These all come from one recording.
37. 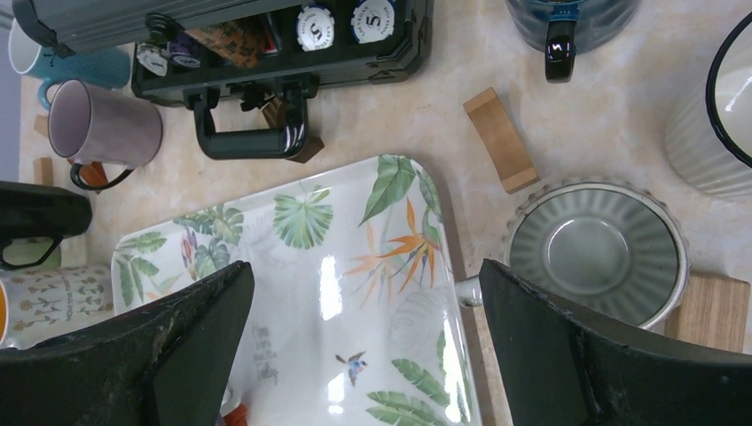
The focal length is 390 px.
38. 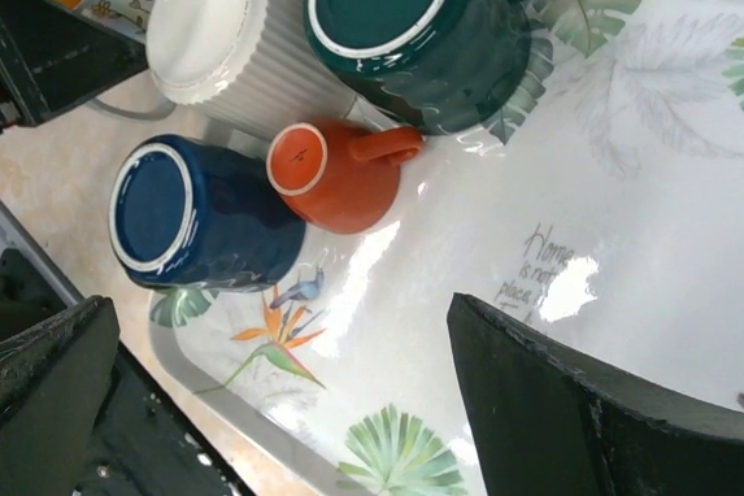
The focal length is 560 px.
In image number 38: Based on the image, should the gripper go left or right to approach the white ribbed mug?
left

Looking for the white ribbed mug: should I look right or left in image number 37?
right

